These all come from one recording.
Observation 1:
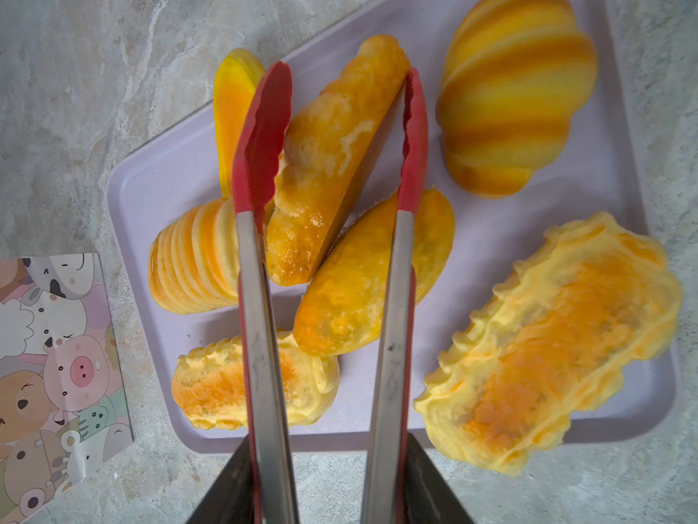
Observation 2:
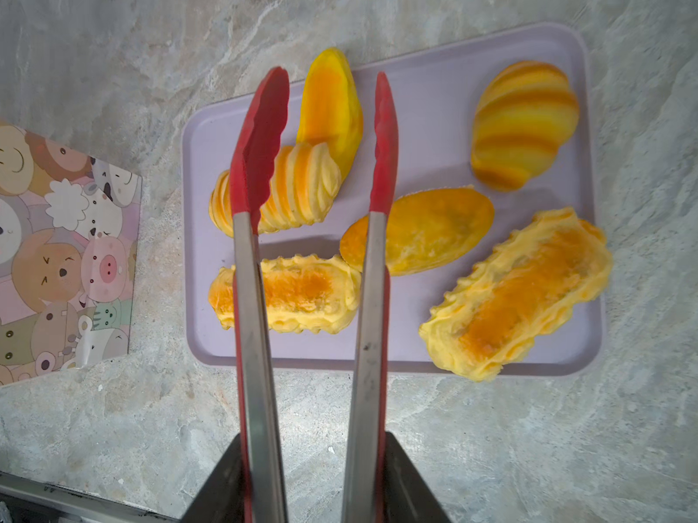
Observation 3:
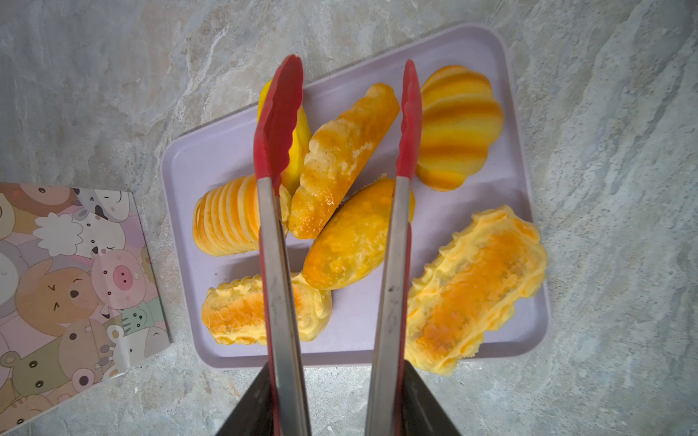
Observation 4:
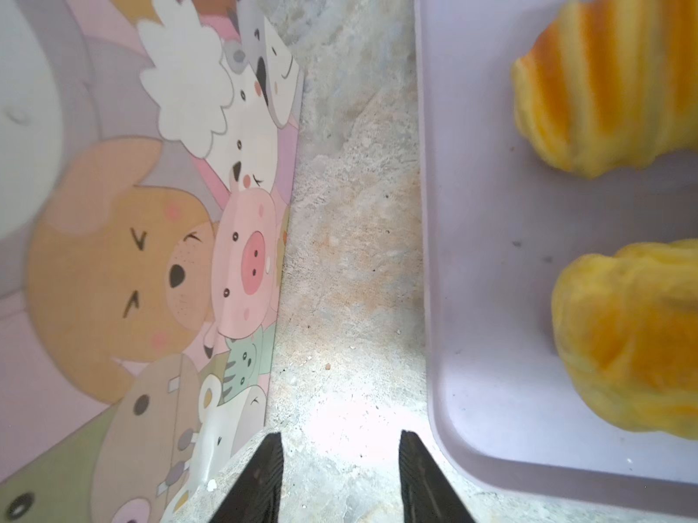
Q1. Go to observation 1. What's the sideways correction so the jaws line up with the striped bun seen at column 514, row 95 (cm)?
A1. Right 8.5 centimetres

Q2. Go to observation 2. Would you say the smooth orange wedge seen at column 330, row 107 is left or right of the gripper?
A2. Right

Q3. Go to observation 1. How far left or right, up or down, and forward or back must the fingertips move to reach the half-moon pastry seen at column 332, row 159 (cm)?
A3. Right 0.4 centimetres / up 7.4 centimetres / forward 8.6 centimetres

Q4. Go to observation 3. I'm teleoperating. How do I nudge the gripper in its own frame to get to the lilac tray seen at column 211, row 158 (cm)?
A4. Left 14.8 centimetres / up 3.2 centimetres / forward 24.5 centimetres

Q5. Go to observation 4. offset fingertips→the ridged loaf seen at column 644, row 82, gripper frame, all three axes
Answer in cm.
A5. Right 10.0 centimetres / up 9.9 centimetres / forward 5.0 centimetres

